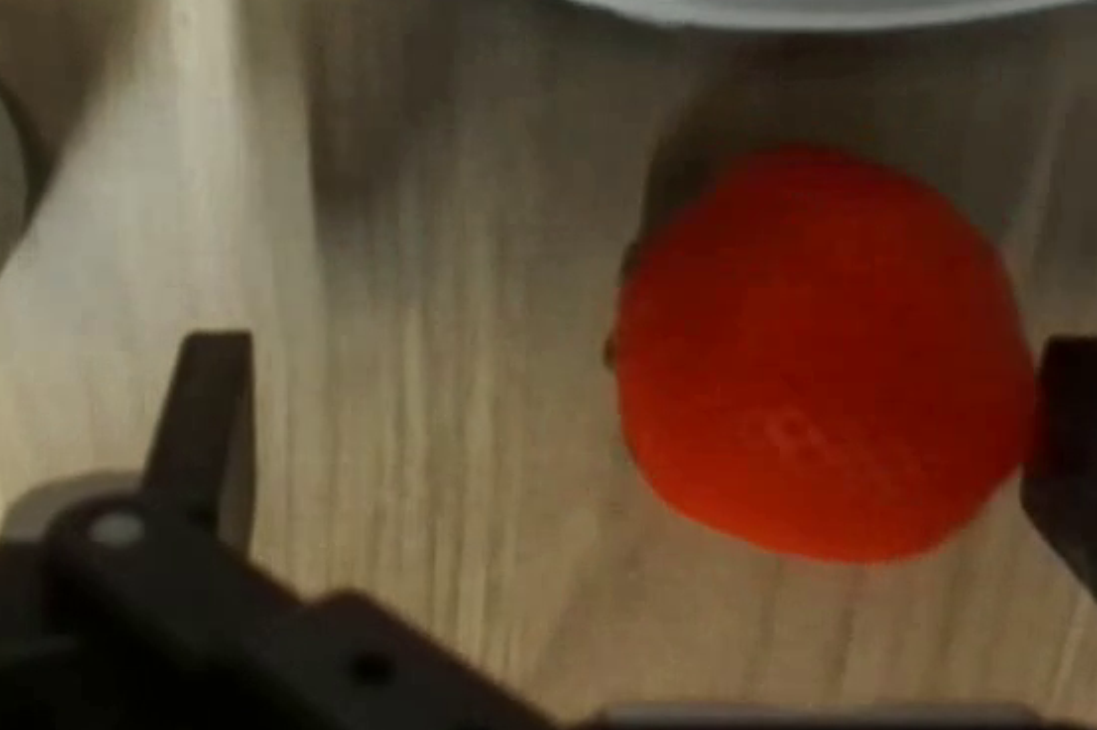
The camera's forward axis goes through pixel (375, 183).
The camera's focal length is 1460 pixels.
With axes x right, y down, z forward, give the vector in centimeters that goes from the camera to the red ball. (4.5, 1.6, 14.6)
